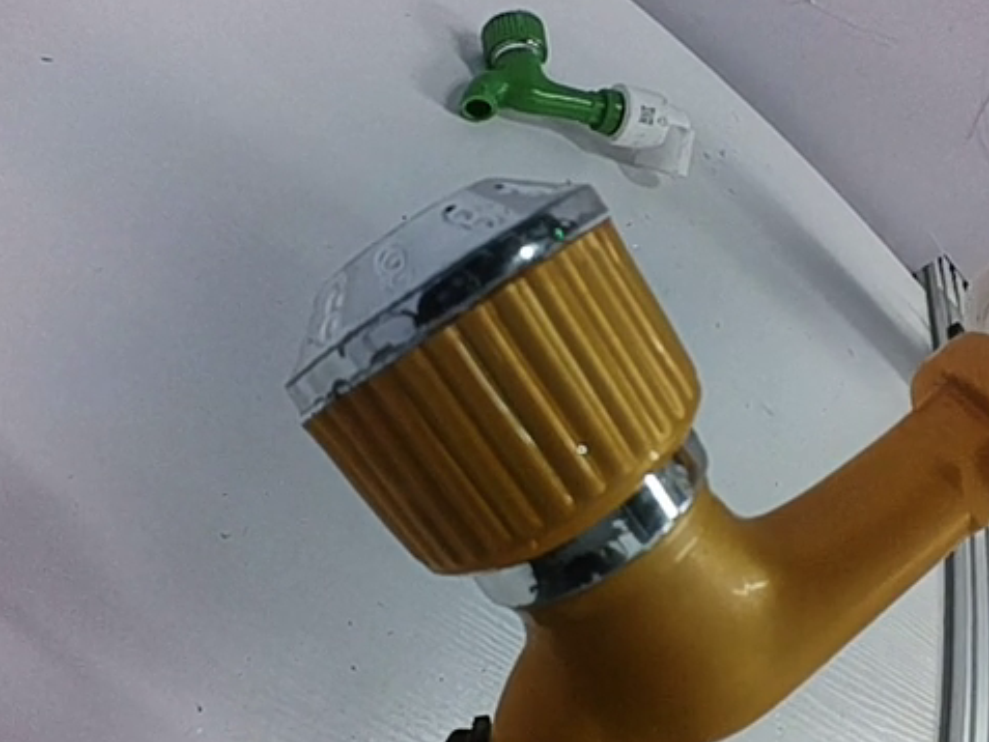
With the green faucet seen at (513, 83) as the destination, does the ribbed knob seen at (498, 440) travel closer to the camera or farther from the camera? farther
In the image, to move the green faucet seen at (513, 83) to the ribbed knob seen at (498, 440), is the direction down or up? down
